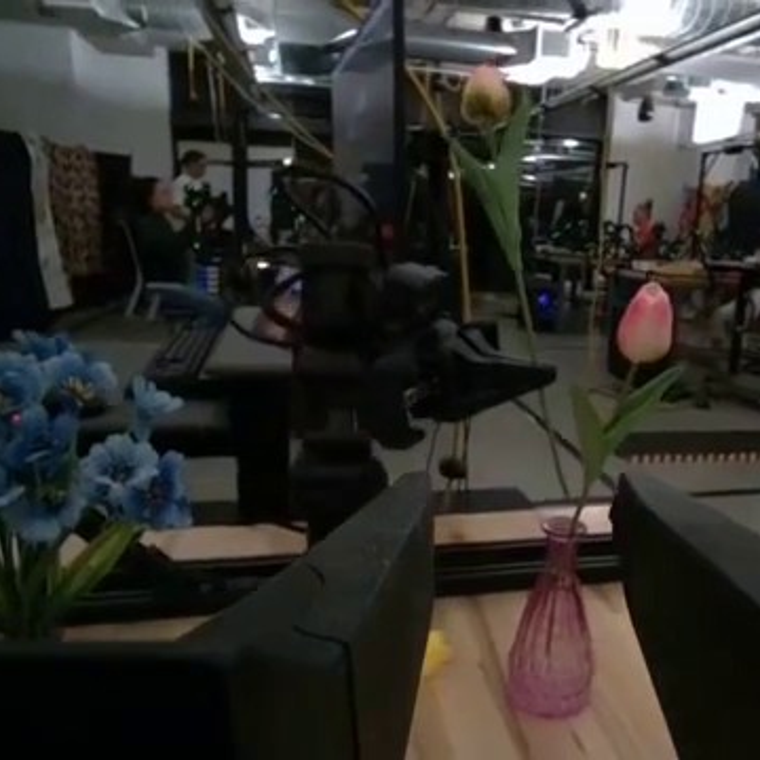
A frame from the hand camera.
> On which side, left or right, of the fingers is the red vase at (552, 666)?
right
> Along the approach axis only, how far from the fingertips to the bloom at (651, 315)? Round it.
about 31 cm
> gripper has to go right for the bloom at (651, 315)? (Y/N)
Y
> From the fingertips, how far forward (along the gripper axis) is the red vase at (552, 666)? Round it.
about 31 cm
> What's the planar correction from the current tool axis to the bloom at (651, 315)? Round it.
right: 10 cm / down: 5 cm
